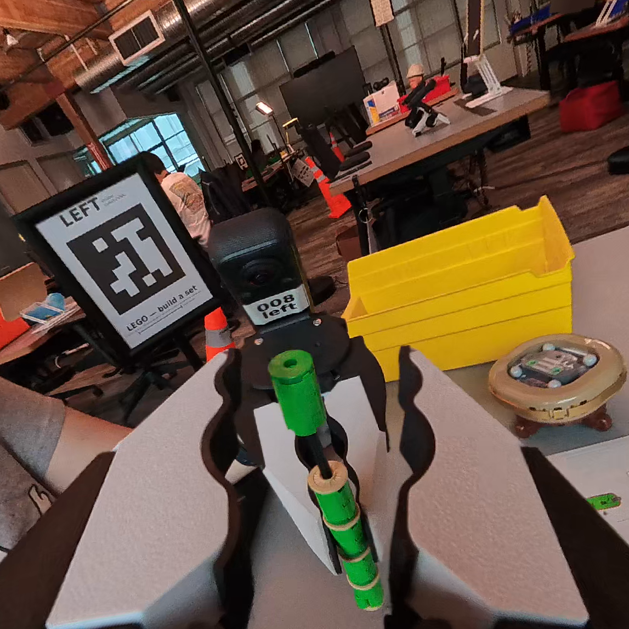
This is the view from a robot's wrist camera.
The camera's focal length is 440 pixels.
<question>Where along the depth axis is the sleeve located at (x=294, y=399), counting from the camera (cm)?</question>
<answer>15.0 cm from the camera.</answer>
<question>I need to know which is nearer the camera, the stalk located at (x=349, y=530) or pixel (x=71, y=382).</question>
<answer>The stalk located at (x=349, y=530), I think.</answer>
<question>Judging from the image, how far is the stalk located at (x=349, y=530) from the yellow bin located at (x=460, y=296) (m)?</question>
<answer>approx 0.324 m</answer>
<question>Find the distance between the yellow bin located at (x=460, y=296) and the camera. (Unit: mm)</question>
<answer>It's roughly 457 mm from the lens.</answer>
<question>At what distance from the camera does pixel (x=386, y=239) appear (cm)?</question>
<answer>Roughly 202.2 cm.</answer>
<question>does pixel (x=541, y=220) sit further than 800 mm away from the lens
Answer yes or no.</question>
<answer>no</answer>
